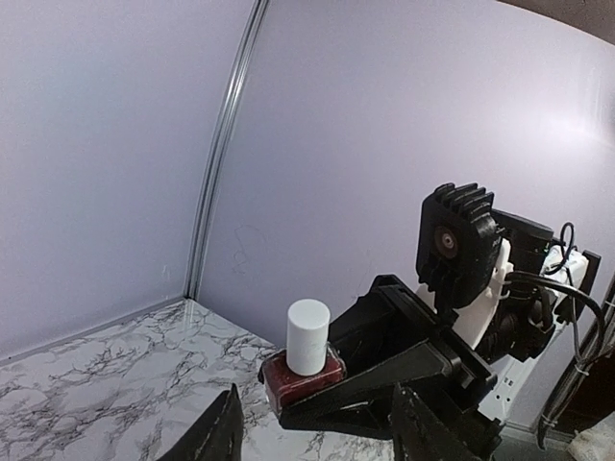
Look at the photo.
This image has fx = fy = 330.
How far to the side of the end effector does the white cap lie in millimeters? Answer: Left: 3 millimeters
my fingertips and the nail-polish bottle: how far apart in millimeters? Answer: ~36 millimeters
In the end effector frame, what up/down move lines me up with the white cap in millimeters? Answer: Up: 12 millimeters
